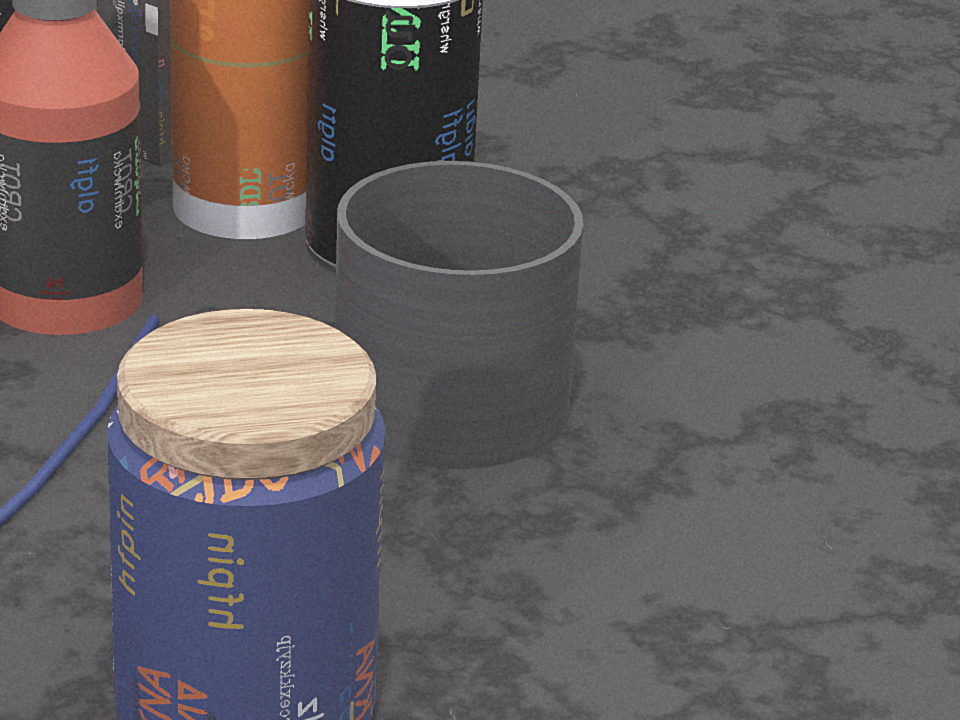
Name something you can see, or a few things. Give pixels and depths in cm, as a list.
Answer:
- jar [245,521]: 72.8 cm

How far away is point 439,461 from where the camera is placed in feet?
3.049

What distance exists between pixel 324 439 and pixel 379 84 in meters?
0.298

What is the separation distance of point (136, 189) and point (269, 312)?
23.1cm

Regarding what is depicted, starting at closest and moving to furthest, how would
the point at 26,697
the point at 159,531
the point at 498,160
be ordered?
the point at 159,531
the point at 26,697
the point at 498,160

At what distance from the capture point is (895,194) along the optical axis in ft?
3.718

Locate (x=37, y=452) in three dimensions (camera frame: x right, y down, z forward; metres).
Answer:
(-0.154, 0.032, 0.927)

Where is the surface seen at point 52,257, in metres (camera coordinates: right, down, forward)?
(-0.157, -0.038, 0.981)

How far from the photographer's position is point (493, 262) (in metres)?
0.980

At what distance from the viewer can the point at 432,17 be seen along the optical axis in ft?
3.244

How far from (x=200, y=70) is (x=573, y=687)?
13.02 inches

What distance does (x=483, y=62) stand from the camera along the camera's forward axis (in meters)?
1.231

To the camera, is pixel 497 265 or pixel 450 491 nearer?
pixel 450 491

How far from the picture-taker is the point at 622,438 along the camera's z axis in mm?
954

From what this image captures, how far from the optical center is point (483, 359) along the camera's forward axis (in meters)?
0.910

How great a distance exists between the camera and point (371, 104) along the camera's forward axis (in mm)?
1004

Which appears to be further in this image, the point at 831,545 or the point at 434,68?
the point at 434,68

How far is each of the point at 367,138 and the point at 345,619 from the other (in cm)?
29.5
